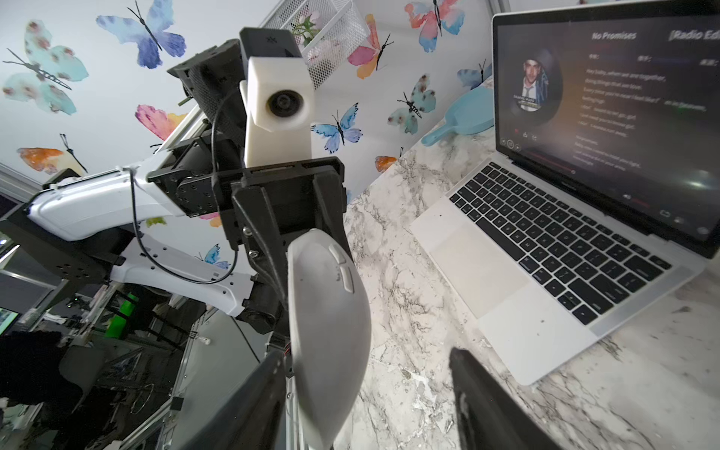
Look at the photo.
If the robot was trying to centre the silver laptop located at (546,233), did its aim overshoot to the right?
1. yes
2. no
2. no
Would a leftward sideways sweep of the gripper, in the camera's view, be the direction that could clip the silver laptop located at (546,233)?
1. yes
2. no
2. no
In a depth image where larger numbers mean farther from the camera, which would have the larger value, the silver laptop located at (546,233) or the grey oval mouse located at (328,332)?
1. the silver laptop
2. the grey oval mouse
1. the silver laptop
